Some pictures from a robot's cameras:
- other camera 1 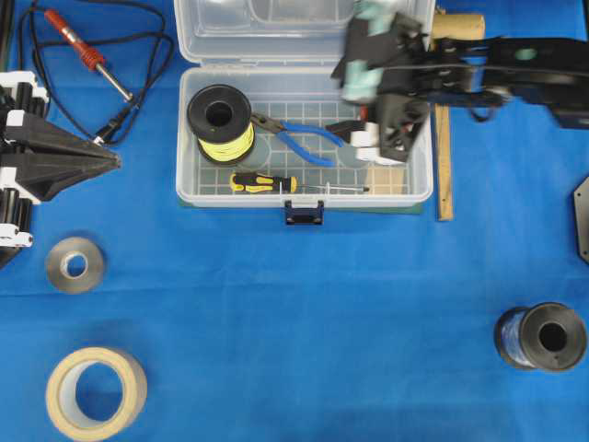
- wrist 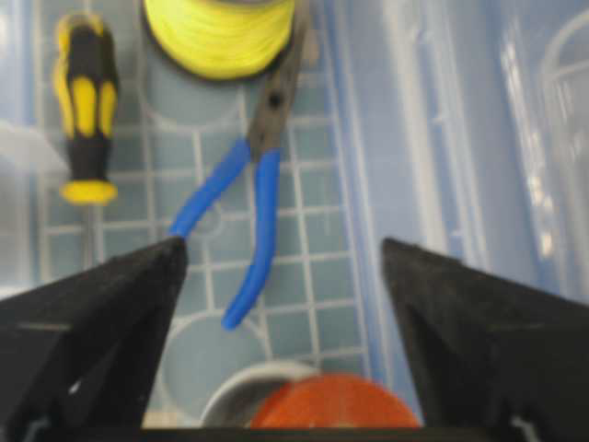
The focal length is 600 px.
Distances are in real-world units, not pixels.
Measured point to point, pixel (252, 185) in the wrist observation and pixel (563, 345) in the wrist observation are 256mm apart.
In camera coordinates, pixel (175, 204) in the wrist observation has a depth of 318mm.
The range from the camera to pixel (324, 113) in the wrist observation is 340mm.
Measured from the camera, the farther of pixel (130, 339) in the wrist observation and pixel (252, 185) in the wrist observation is pixel (252, 185) in the wrist observation.
